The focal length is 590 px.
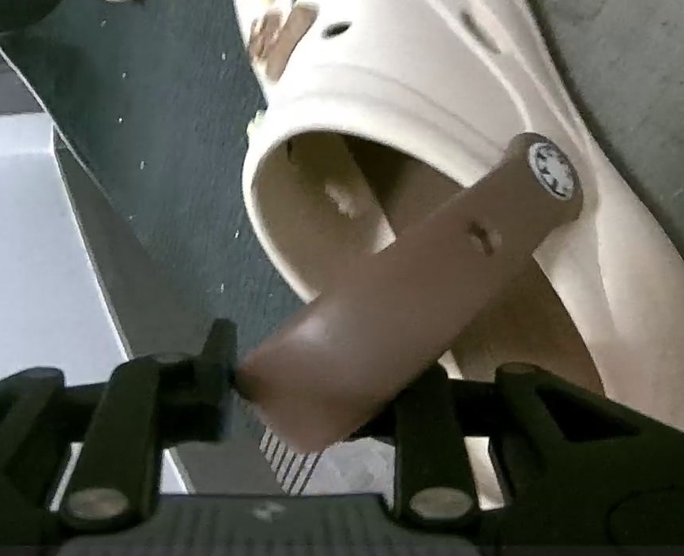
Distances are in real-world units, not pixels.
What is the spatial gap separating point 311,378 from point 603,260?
0.084 metres

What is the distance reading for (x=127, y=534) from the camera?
0.055m

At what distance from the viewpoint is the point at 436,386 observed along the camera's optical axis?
91 millimetres

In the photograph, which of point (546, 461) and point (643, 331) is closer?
point (546, 461)

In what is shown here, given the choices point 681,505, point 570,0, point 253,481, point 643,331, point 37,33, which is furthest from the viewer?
point 37,33

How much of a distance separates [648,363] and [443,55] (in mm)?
99

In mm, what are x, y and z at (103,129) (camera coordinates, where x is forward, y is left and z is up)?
(645, 286, 174)

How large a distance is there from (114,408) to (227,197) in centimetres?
34.3

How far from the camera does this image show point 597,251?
0.135m

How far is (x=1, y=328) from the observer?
1.684 ft

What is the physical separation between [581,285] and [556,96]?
6.7 cm

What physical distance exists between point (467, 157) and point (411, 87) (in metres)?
0.027

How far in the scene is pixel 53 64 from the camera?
697 mm

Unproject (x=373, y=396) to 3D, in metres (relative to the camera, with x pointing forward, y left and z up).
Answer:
(0.087, -0.005, -0.018)

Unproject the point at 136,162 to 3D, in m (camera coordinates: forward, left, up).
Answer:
(0.578, 0.215, 0.119)

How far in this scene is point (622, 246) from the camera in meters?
0.135

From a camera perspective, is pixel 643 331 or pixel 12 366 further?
pixel 12 366

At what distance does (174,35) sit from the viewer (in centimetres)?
43.8

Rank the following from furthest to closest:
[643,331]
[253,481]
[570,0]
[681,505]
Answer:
1. [253,481]
2. [570,0]
3. [643,331]
4. [681,505]

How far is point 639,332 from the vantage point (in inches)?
5.22

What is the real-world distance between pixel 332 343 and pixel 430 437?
0.022m

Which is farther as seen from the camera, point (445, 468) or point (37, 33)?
point (37, 33)

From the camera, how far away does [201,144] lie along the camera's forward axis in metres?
0.433
